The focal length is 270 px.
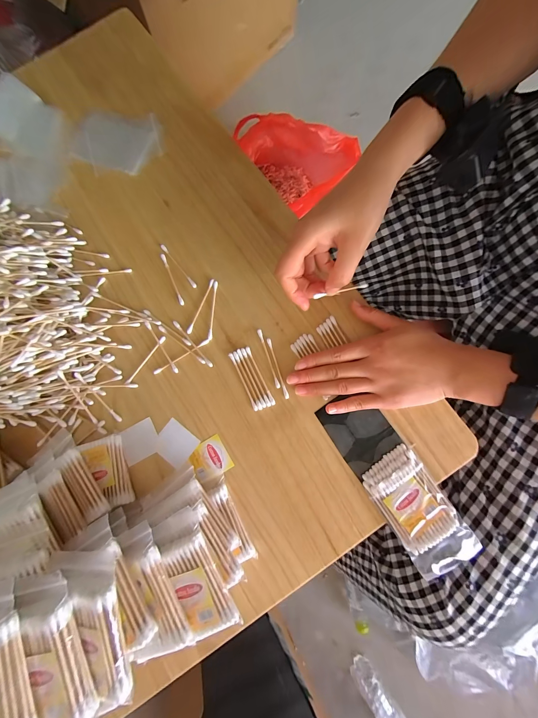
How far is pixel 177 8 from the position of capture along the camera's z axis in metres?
0.819

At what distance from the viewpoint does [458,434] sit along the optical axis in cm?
29.2

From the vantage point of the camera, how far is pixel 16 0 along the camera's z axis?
0.921 metres

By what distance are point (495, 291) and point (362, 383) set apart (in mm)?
193

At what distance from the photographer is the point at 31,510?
222 mm

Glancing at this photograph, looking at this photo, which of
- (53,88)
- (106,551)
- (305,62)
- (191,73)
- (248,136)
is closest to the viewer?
(106,551)

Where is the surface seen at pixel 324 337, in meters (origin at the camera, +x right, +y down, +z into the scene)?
(0.063, -0.025, 0.313)

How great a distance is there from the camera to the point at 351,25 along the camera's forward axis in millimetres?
1167

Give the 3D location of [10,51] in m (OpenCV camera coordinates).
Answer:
(-0.830, -0.987, 0.880)

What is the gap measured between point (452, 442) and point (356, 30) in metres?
1.774

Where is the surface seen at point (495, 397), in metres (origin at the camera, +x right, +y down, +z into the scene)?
(0.210, 0.036, 0.255)

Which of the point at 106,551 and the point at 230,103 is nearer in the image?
the point at 106,551

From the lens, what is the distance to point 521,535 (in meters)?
0.269

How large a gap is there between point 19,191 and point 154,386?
32.6cm

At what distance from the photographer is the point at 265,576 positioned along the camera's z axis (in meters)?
0.279

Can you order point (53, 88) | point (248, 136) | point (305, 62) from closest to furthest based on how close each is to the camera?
point (53, 88)
point (248, 136)
point (305, 62)

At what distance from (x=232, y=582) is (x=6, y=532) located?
18.2cm

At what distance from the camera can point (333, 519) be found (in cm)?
28.1

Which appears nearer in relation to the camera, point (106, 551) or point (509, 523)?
point (106, 551)

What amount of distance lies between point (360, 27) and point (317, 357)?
1.729 metres

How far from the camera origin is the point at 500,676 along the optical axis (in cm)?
58.2

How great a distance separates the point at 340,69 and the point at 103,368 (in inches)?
67.46

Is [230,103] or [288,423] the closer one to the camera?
[288,423]
